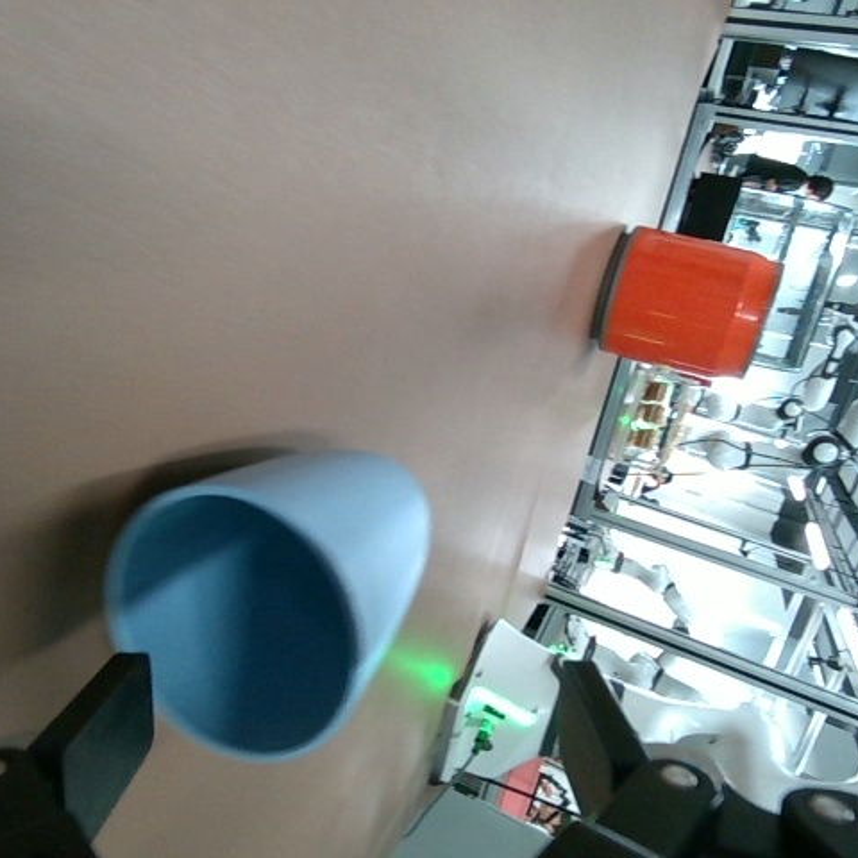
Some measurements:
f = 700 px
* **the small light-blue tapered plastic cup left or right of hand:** Left.
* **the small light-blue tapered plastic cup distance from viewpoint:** 24.5 centimetres.
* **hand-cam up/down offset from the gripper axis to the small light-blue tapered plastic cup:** Up 0.4 centimetres.
